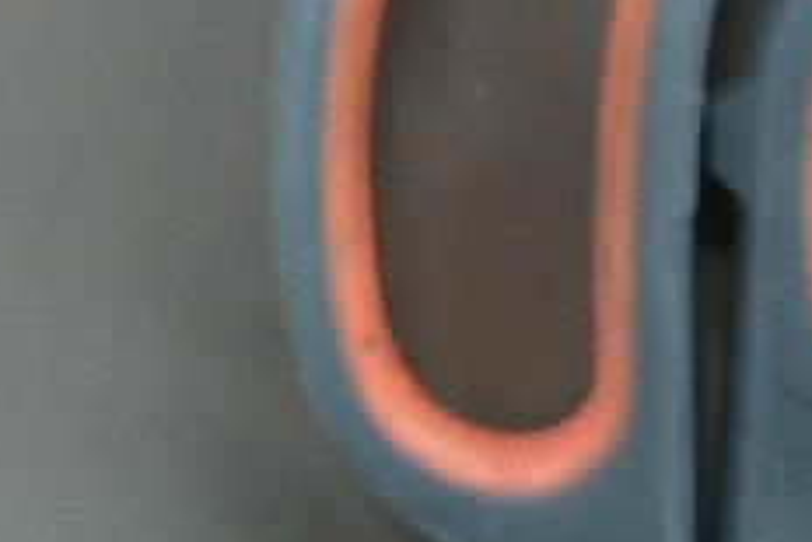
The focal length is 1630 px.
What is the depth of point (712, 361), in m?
0.140
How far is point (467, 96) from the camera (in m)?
0.141
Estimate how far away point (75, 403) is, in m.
0.146
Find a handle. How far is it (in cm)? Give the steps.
Location: (565, 512)
Edges: (278, 238), (687, 262)
Size in pixels = sqrt((687 - 278)**2 + (262 - 238)**2) = 410 px
Real size ~ 3.5 cm
Depth = focal length * real size / size in pixels = 1630 * 3.5 / 410 = 13.9 cm
